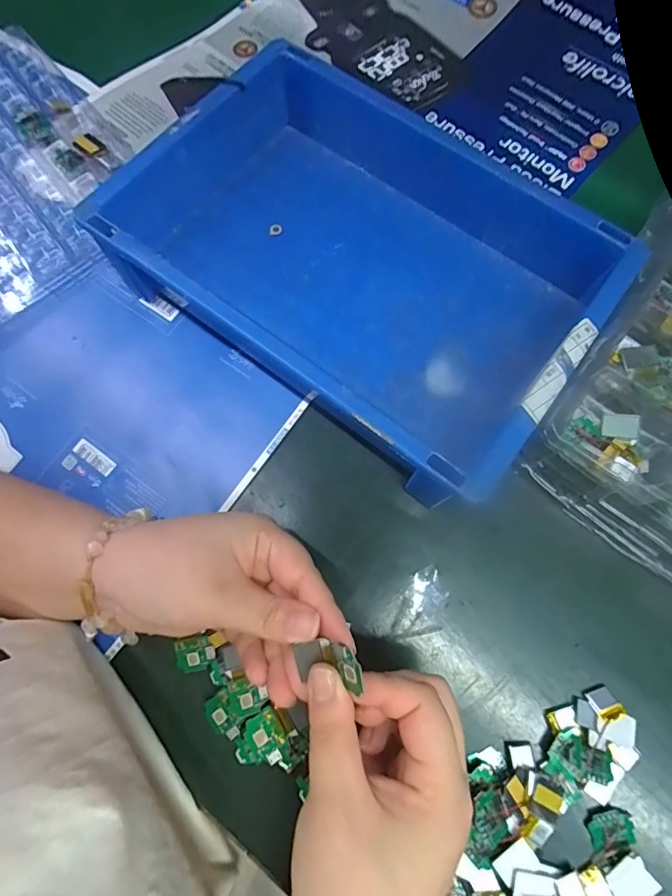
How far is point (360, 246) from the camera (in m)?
0.280
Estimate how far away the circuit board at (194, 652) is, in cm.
27.8
